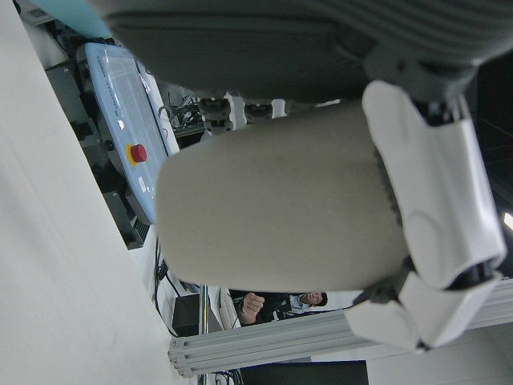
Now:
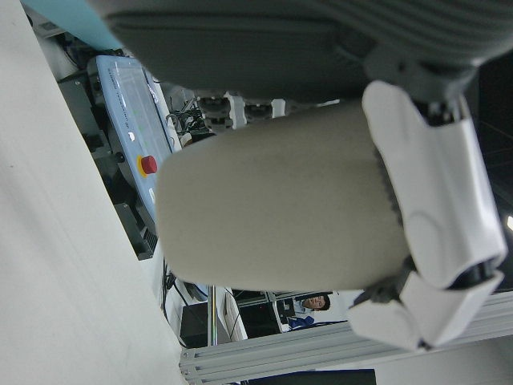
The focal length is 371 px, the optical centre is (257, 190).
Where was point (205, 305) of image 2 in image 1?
[197, 296]
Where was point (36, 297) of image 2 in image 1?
[18, 279]
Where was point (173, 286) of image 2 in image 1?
[165, 277]
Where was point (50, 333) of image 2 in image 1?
[32, 315]
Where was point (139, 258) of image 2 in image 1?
[129, 248]
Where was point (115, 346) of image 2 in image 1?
[100, 332]
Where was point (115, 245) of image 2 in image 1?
[102, 231]
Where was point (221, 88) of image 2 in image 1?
on the gripper
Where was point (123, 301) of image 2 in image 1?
[109, 287]
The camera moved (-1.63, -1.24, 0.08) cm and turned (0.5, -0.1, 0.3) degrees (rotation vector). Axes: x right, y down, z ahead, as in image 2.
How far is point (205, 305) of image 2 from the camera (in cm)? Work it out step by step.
Match in image 1: (197, 296)
Lens distortion: small
Without the rotation = (197, 296) rotated by (-0.5, 0.1, -0.3) degrees = (198, 300)
Shift in x = 198 − 205 = -7 px, too small to triangulate
Depth by eye ≈ 88.0 cm
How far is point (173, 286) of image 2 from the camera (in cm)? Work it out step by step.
Match in image 1: (165, 277)
Lens distortion: small
Without the rotation = (165, 277) rotated by (-0.5, 0.1, -0.3) degrees = (166, 281)
Shift in x = 166 − 173 = -7 px, too small to triangulate
Depth by eye ≈ 84.6 cm
